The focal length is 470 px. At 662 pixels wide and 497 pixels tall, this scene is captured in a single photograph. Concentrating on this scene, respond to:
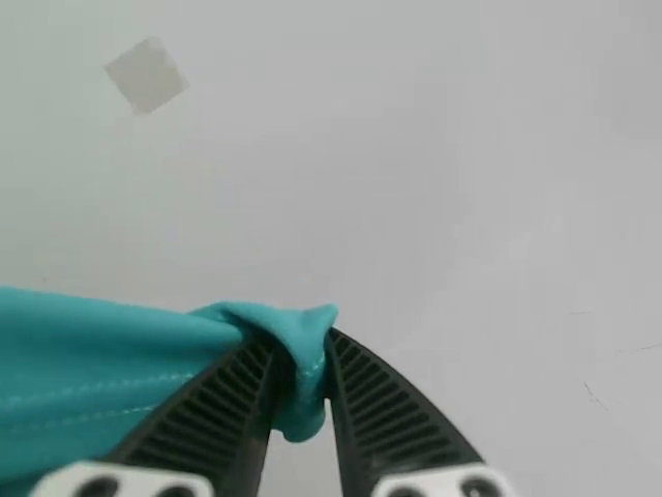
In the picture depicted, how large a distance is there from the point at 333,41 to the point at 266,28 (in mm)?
73

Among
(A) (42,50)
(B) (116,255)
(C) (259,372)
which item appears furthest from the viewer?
(B) (116,255)

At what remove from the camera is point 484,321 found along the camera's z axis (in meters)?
0.529

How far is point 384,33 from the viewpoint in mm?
483

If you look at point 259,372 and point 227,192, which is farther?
point 227,192

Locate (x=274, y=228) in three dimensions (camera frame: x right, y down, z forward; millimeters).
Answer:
(-82, -25, 572)

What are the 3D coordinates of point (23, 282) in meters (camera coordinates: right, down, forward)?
(-0.362, 0.038, 0.532)

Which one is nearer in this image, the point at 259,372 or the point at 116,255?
the point at 259,372

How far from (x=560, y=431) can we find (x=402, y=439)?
524mm

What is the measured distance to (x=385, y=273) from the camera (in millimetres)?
555

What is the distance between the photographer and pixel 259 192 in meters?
0.559

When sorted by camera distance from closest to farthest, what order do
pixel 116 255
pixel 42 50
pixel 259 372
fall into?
1. pixel 259 372
2. pixel 42 50
3. pixel 116 255

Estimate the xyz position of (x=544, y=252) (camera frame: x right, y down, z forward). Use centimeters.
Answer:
(21.5, 0.3, 49.4)

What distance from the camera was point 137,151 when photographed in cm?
51.9

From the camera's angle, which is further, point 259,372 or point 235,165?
point 235,165

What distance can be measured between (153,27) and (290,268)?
0.301m

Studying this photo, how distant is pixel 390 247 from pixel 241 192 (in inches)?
7.46

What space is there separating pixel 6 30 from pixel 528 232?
55.0 centimetres

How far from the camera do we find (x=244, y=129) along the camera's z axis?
1.746ft

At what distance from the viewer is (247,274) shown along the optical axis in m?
0.587

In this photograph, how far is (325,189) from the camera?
1.821ft

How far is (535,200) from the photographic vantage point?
0.486 metres

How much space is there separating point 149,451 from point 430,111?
0.470m
